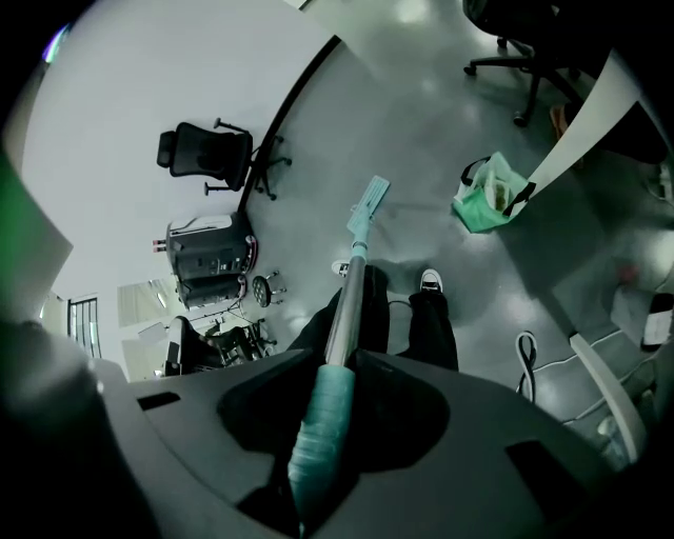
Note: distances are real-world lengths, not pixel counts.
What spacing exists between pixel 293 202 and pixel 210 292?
1996 millimetres

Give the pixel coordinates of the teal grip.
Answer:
(324, 422)

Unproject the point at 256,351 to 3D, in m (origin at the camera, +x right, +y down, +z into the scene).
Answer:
(-1.227, 1.234, 2.143)

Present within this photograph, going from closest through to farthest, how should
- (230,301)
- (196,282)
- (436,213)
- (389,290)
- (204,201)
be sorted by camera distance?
(436,213) < (389,290) < (204,201) < (196,282) < (230,301)

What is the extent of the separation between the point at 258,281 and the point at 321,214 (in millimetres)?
969

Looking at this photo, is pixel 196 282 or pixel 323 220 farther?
pixel 196 282

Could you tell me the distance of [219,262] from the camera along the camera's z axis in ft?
5.526

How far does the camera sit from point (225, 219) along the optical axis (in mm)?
1793

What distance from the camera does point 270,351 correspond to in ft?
6.903

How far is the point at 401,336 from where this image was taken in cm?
85.0

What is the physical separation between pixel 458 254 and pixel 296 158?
144.1 cm

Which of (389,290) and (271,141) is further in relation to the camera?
(271,141)

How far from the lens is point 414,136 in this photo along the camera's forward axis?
639mm

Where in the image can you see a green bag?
(491, 195)

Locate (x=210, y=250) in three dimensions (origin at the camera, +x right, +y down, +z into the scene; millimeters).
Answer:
(-1448, -234, 1542)

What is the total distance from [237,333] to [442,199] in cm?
283.5

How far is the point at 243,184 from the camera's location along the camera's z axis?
1.188m

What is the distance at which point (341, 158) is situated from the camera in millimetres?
947

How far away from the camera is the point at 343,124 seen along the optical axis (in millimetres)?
887
